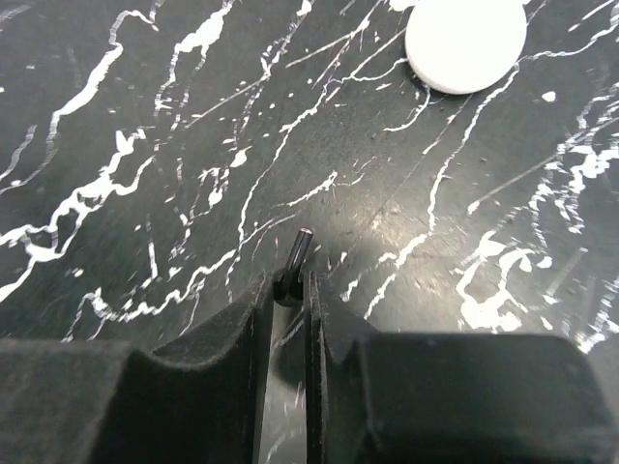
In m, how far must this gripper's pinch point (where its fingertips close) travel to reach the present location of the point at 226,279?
0.048

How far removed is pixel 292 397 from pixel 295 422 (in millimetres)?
12

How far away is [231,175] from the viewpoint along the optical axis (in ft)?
0.614

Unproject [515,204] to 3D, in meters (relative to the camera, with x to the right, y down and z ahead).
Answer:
(0.092, -0.014, 0.170)

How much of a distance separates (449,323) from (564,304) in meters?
0.050

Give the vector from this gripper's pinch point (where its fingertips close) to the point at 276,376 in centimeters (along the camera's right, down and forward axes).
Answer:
(-0.8, 5.0, 3.0)

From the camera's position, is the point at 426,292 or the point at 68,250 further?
the point at 68,250

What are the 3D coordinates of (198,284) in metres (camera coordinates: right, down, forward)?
(-0.054, 0.024, 0.186)

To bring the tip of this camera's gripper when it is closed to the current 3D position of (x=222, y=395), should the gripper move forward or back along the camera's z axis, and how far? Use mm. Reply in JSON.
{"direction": "back", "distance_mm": 94}

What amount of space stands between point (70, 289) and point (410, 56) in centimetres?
20.2

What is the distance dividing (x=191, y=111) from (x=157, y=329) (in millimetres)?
110

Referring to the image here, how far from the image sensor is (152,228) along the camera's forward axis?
0.625 ft

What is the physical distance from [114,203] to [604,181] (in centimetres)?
23.2

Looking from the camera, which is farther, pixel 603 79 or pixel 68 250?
pixel 68 250

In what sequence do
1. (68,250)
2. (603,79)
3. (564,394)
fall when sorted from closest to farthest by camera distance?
1. (564,394)
2. (603,79)
3. (68,250)

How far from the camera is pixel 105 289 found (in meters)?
0.192

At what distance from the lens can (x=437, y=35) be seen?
16.5 cm

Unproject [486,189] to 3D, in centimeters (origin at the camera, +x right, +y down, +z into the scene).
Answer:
(8.0, -2.1, 17.2)

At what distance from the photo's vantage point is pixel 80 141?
0.650 ft

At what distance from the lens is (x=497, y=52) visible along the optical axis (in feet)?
0.527

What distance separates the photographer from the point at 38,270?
197 millimetres

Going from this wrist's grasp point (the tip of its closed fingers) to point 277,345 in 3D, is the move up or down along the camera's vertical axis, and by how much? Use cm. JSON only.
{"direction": "down", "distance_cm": 3.5}

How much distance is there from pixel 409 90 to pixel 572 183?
8.4cm

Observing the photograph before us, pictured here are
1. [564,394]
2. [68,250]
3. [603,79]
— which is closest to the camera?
[564,394]

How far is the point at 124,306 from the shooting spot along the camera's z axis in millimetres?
190

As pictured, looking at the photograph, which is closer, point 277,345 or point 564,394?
point 564,394

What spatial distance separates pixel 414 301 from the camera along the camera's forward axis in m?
0.173
